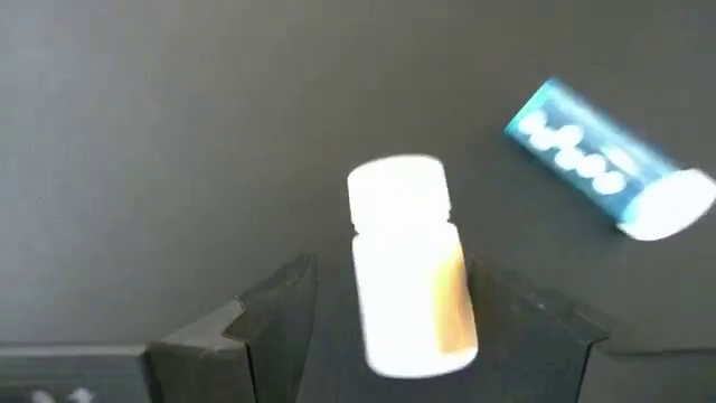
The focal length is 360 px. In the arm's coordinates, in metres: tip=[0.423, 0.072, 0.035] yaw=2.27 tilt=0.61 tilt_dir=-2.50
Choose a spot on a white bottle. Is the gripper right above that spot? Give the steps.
White bottle: at (408, 262)
Spot straight below the gripper: (394, 267)
Offset right in the picture ≈ 0.002 m
Offset up in the picture ≈ 0.001 m
Picture right, in the arm's axes = (cos(yaw), sin(yaw)) = (cos(2.27), sin(2.27)) = (-0.644, 0.765)
Picture up, in the arm's axes = (-sin(yaw), cos(yaw)) = (-0.765, -0.644)
Move = offset right × picture right + offset up × picture up = 0.002 × (-0.644, 0.765) + 0.001 × (-0.765, -0.644) = (-0.002, 0.001) m
Goal = tip + move = (0.423, 0.072) + (-0.002, 0.001) = (0.421, 0.073) m
Distance to move = √((-0.002)² + 0.001²) = 0.002 m
Lined up (within 0.02 m)? 0.002 < 0.02, so yes
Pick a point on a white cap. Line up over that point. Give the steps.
White cap: at (398, 194)
Spot straight below the gripper: (394, 267)
Offset right in the picture ≈ 0.000 m
Offset up in the picture ≈ 0.021 m
Picture right, in the arm's axes = (cos(yaw), sin(yaw)) = (cos(2.27), sin(2.27)) = (-0.644, 0.765)
Picture up, in the arm's axes = (-sin(yaw), cos(yaw)) = (-0.765, -0.644)
Move = offset right × picture right + offset up × picture up = 0.000 × (-0.644, 0.765) + 0.021 × (-0.765, -0.644) = (-0.016, -0.014) m
Goal = tip + move = (0.423, 0.072) + (-0.016, -0.014) = (0.407, 0.058) m
Distance to move = √((-0.016)² + (-0.014)²) = 0.021 m
Lined up before moving (within 0.02 m)? 0.021 ≥ 0.02, so no
